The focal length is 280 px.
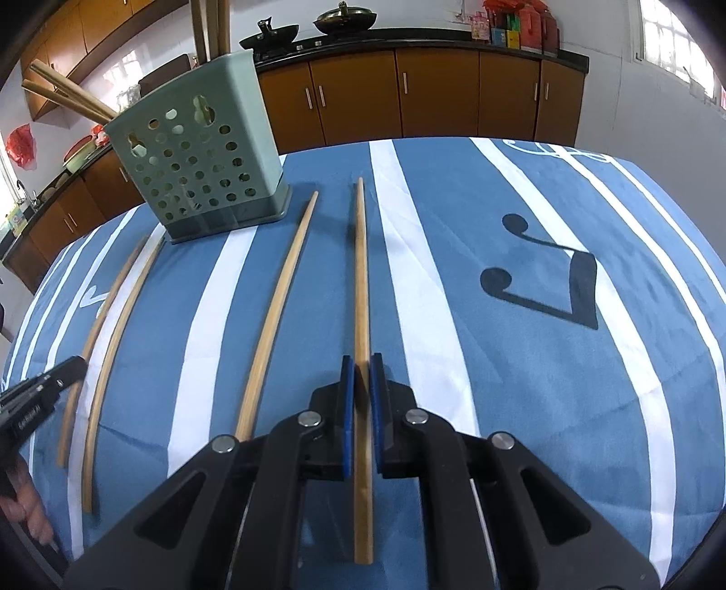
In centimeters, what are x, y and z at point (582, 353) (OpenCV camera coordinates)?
(12.3, 3.2, 11.6)

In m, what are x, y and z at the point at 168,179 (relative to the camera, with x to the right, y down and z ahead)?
(-0.161, -0.097, 0.176)

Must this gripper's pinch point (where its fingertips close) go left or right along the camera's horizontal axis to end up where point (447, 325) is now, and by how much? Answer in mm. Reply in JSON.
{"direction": "right", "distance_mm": 44}

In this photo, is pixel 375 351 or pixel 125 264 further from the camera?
pixel 125 264

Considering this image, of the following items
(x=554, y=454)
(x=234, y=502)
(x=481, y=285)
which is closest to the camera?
(x=234, y=502)

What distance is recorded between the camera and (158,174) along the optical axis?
169 millimetres

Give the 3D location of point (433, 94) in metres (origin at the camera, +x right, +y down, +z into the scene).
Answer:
(0.339, -0.958, 1.038)

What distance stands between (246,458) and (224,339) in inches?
4.13

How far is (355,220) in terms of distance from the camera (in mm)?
207

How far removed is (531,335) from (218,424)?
0.17 metres

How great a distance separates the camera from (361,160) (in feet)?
0.90

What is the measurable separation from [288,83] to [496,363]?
1.33 m

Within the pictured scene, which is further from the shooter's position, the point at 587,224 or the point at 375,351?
the point at 587,224

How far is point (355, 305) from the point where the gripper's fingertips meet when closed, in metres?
0.04

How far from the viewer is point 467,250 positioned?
17.4 centimetres

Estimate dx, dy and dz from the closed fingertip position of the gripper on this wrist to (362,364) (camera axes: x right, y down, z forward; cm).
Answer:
(-0.1, -0.4, 0.2)

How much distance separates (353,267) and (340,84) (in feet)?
4.02

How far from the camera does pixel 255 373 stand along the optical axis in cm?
13.1

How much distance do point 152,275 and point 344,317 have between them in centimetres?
19.5

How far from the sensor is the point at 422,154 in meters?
0.27

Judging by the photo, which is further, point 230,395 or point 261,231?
point 261,231

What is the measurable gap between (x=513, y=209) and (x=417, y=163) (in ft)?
0.37

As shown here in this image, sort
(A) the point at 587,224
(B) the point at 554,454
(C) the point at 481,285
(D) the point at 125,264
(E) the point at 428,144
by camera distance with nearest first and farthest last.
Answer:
(B) the point at 554,454 → (C) the point at 481,285 → (A) the point at 587,224 → (D) the point at 125,264 → (E) the point at 428,144

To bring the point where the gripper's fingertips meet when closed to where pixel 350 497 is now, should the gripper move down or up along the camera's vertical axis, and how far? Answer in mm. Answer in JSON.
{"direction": "down", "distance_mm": 48}

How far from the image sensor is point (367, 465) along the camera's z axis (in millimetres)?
102

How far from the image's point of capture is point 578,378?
0.358ft

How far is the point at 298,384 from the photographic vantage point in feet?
0.43
